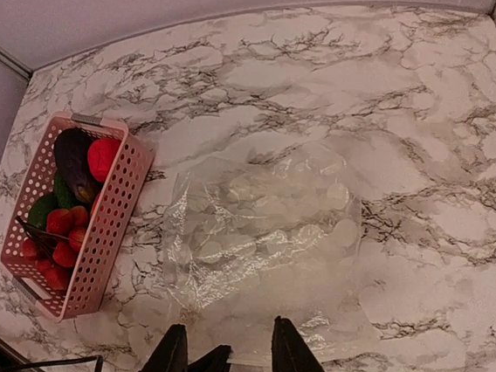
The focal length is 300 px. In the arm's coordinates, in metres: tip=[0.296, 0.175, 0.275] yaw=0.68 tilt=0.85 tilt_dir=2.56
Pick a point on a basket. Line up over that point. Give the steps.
Basket: pixel (123, 182)
Spot straight below the gripper: (297, 301)
Error right in the image ≈ -0.219 m
Error up in the image ≈ 0.159 m
Image right, in the arm's axes = (cos(yaw), sin(yaw)) = (cos(0.68), sin(0.68)) = (0.778, 0.629)
Image up, in the arm's axes = (-sin(yaw), cos(yaw)) = (-0.629, 0.778)
Move = error right × image right + error up × image up = -0.219 × (0.778, 0.629) + 0.159 × (-0.629, 0.778) = (-0.270, -0.014) m
New position = tip + move = (0.296, 0.175) + (-0.270, -0.014) = (0.026, 0.161) m
Length of the move = √((-0.270)² + (-0.014)²) = 0.270 m
Lined up already (within 0.02 m)? 0.270 ≥ 0.02, so no
